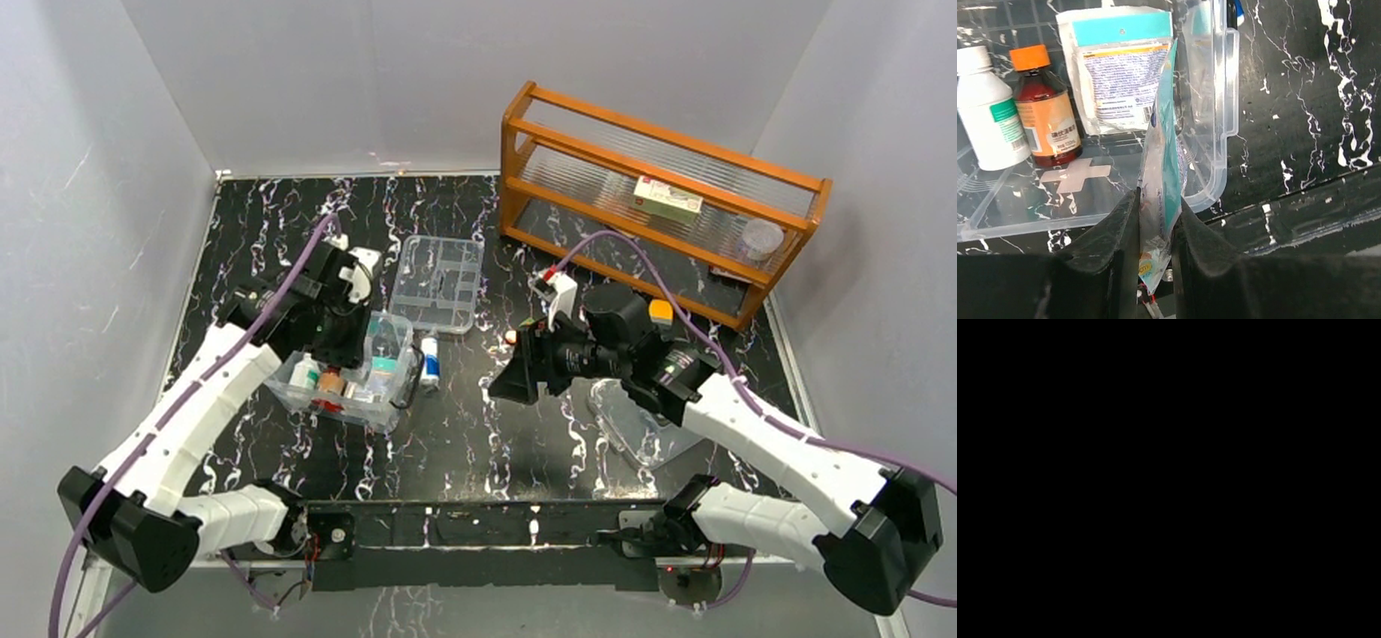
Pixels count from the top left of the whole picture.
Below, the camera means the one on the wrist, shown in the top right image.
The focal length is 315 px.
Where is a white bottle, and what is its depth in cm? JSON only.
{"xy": [986, 110], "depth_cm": 24.8}
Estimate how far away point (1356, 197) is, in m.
0.372
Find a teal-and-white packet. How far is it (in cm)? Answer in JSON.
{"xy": [1163, 149], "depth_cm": 14.3}
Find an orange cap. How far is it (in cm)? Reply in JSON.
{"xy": [1030, 58], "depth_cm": 24.2}
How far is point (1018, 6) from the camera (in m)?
0.259
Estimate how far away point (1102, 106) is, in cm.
27.0
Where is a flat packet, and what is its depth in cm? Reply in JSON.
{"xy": [1118, 65], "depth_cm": 25.1}
